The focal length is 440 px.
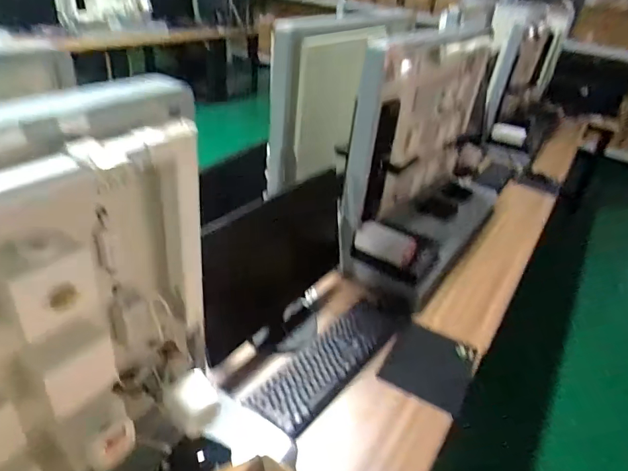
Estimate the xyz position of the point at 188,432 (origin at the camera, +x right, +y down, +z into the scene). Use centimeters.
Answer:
(-19.2, 30.2, 66.5)

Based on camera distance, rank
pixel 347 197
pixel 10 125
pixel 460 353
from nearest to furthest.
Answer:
pixel 10 125, pixel 460 353, pixel 347 197

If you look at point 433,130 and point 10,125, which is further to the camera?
point 433,130

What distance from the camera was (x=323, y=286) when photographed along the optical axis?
1.288 m

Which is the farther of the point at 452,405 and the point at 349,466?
the point at 452,405

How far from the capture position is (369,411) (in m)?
0.972

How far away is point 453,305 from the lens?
1.371 meters

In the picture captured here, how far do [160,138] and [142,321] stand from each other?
11.63 inches

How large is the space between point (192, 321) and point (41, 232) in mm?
288

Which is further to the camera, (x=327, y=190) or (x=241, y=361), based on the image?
(x=327, y=190)

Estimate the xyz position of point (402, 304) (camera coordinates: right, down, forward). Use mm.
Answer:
(267, 210, 1320)

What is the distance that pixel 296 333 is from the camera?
3.748 feet

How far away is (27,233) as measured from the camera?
18.32 inches

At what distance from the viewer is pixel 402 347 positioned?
51.21 inches

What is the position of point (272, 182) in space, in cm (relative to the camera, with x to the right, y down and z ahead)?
(-13.8, -17.6, 144.0)

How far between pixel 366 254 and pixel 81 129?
39.50 inches

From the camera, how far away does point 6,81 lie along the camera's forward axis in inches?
26.45

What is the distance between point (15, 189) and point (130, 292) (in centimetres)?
27.2

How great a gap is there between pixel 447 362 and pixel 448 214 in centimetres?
70.6

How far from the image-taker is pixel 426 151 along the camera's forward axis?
1559mm

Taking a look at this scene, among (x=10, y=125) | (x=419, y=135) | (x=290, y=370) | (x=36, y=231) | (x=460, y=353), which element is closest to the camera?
(x=10, y=125)

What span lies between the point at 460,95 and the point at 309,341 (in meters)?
1.316

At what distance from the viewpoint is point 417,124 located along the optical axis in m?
1.473
